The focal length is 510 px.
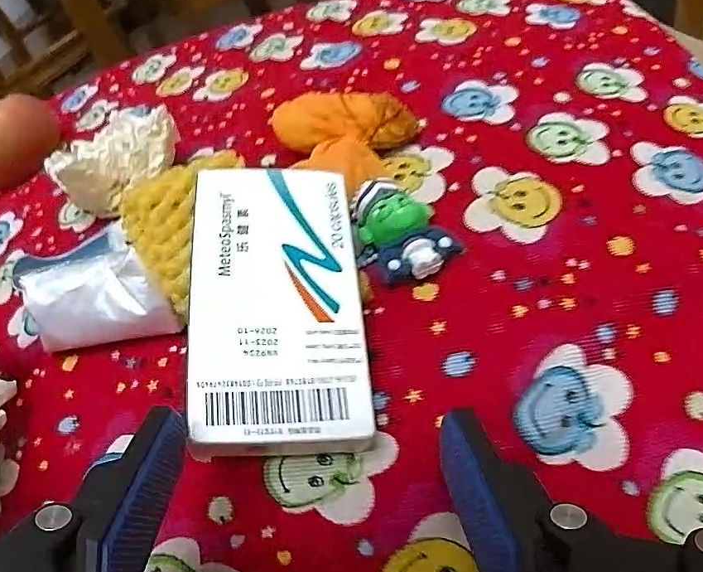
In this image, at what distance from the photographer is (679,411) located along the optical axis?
0.414 ft

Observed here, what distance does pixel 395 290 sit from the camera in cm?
17.6

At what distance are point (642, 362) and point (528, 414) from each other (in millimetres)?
41

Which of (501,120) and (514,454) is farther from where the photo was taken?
(501,120)

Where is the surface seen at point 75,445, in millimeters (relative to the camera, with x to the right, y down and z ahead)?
(-103, 61, 167)

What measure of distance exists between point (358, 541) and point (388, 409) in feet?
0.136

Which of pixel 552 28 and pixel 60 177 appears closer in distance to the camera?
pixel 60 177

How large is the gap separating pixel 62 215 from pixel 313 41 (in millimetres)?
195

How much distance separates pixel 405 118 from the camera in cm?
21.3

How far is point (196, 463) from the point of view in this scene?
14.8 centimetres

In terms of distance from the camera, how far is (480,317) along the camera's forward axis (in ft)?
0.533

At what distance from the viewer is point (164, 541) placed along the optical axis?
0.132 meters

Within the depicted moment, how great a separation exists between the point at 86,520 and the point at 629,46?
32.4cm

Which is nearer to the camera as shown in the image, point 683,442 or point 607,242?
point 683,442

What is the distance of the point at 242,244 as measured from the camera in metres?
0.149

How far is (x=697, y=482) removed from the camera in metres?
0.112

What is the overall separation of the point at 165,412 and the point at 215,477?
48 millimetres

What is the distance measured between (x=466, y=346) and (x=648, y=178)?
0.355 ft

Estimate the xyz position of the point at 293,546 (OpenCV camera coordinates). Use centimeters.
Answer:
(-1.5, 7.1, 12.6)

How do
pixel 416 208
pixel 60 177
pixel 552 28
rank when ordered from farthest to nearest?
pixel 552 28
pixel 60 177
pixel 416 208

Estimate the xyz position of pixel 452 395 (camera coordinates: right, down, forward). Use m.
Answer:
(0.030, 0.032, 0.148)

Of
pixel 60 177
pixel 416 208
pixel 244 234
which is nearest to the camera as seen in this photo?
pixel 244 234

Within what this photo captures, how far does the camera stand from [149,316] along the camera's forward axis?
0.175 m
